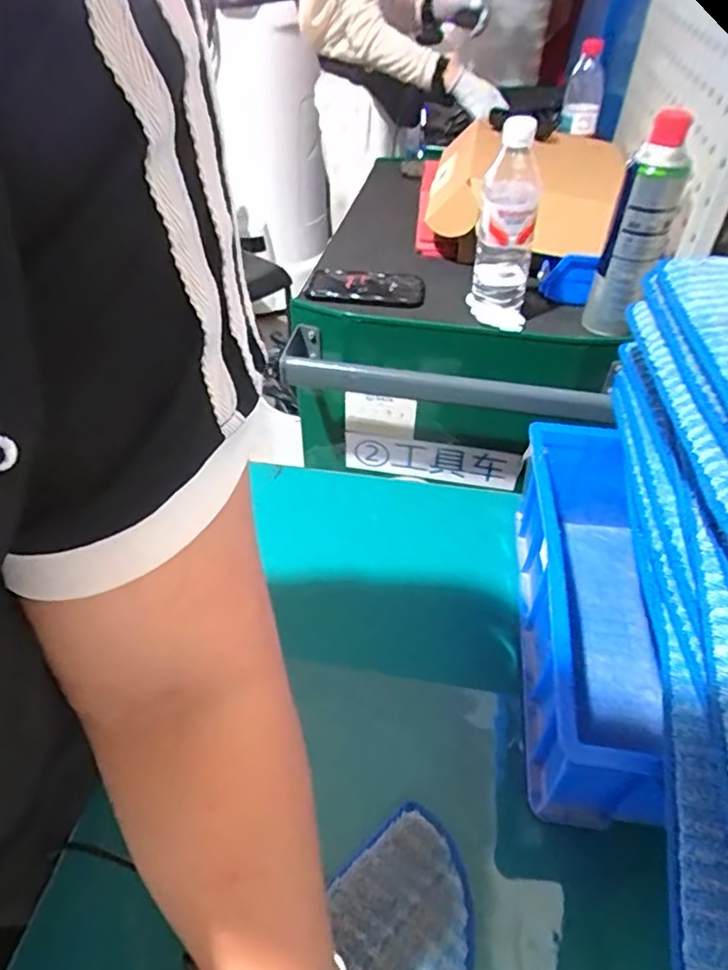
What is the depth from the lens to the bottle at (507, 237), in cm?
68.5
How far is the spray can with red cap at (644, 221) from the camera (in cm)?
65.6
